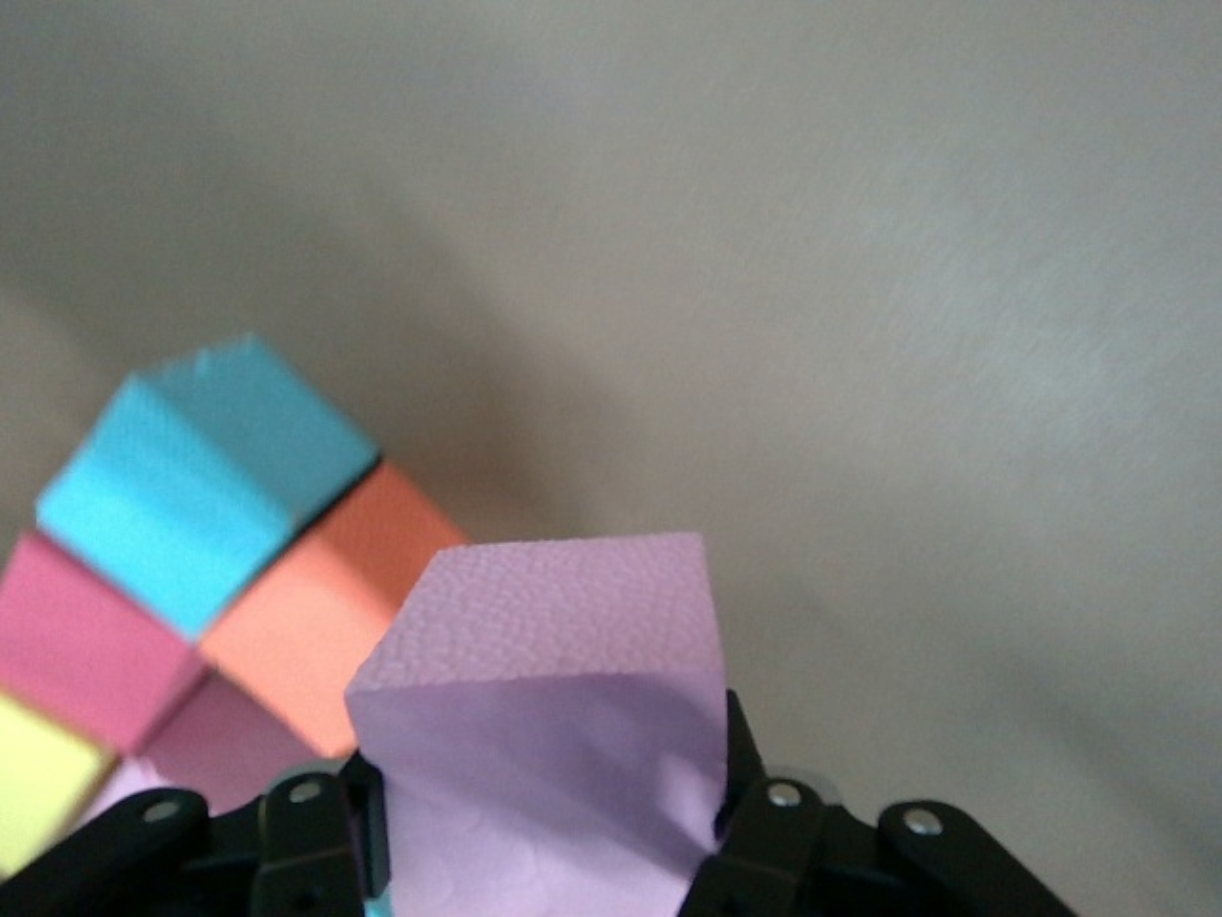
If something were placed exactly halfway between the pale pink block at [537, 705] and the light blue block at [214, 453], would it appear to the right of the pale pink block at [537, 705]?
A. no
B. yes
A.
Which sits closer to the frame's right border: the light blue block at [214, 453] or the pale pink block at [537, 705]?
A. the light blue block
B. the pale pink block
B.
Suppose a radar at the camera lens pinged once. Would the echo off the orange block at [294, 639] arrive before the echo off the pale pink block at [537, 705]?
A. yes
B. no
B.
